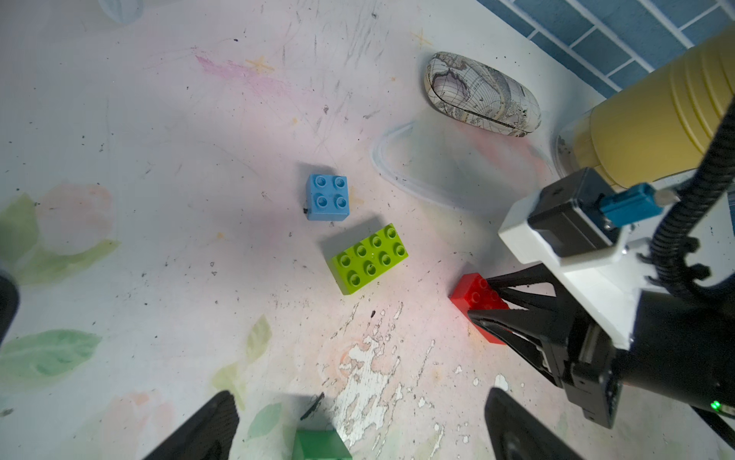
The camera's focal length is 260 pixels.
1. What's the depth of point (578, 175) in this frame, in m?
0.141 metres
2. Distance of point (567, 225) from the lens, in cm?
13.7 centimetres
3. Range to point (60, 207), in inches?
6.5 inches
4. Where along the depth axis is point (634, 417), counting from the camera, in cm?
32.7 centimetres
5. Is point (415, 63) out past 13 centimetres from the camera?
yes
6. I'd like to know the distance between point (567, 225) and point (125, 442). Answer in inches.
11.2 inches
